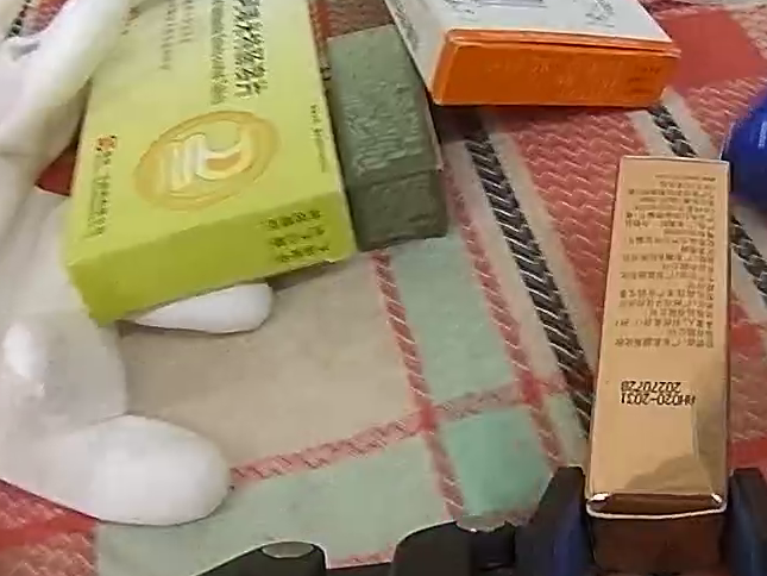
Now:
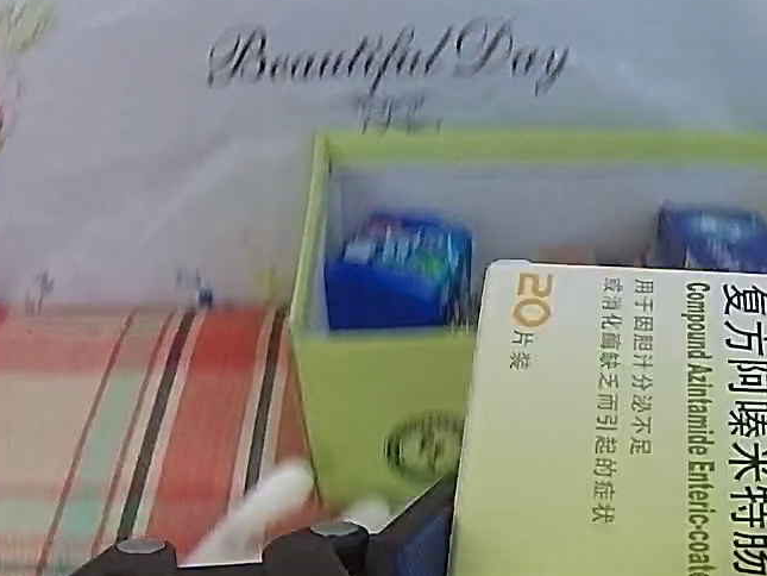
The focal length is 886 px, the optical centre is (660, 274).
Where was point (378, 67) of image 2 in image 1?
out of view
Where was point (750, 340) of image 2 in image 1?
out of view
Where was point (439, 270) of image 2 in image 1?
out of view
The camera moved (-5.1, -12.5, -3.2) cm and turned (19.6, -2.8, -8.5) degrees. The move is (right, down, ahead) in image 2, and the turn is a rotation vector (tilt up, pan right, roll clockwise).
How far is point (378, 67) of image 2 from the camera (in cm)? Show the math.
Match in image 1: out of view, so can't triangulate
Depth ≈ 39.7 cm
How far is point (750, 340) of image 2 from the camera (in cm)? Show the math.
Match in image 1: out of view, so can't triangulate
Depth ≈ 14.9 cm
